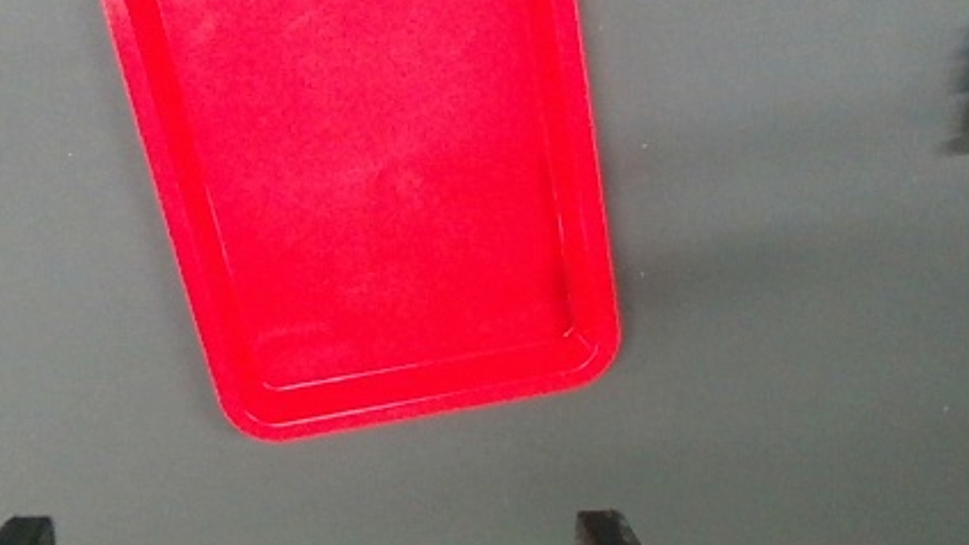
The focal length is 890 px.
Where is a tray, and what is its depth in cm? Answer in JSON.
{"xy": [351, 56], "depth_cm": 54.1}
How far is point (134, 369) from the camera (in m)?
0.606
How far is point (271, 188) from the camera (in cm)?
56.6
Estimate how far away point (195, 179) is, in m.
0.557
